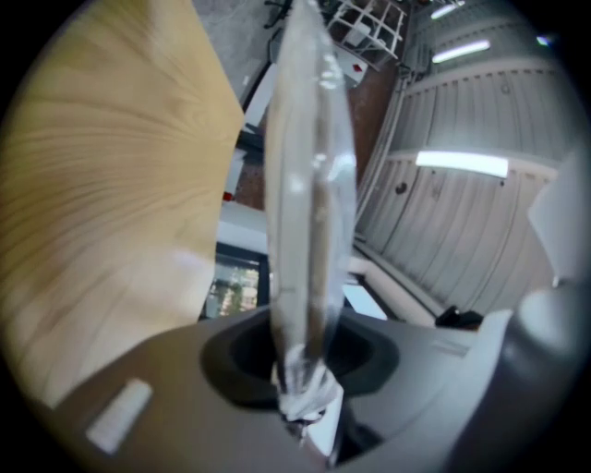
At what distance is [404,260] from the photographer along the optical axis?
1.74 m

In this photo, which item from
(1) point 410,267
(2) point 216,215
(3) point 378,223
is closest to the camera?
(2) point 216,215

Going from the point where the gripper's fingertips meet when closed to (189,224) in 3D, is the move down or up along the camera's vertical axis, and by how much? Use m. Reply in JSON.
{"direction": "up", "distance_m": 0.079}

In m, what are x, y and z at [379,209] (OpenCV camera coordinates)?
(1.627, -0.550, 2.442)

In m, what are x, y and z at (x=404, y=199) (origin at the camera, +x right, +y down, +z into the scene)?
(1.815, -0.649, 1.959)

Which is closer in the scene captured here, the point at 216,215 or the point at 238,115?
the point at 238,115

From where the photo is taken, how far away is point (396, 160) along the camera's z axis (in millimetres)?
2169

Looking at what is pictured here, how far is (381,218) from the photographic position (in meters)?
2.36

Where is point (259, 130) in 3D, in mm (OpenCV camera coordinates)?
(-526, -1543, 1681)

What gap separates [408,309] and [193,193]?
2041mm

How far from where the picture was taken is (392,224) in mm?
2097

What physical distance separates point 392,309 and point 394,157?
8.699 ft

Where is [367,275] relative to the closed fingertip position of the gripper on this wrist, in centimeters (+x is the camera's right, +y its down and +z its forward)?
(111.2, 55.7, 191.6)

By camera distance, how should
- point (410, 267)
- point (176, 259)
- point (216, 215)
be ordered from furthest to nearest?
point (410, 267)
point (216, 215)
point (176, 259)

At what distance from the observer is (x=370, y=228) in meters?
2.57

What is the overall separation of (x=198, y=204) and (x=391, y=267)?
2.22m

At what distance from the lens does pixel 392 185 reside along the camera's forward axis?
2223mm

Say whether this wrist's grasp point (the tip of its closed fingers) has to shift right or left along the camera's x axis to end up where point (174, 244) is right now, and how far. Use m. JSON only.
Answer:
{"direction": "left", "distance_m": 0.211}

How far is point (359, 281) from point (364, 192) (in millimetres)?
1635

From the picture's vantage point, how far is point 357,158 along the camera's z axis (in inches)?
96.14

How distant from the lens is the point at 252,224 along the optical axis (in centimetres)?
156.8

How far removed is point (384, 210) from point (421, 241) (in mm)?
969

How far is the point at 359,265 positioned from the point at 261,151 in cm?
227.6

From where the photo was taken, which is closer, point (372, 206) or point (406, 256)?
point (406, 256)

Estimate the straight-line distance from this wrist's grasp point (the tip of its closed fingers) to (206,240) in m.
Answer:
0.37

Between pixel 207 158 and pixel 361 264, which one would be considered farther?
pixel 361 264

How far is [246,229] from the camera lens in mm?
1401
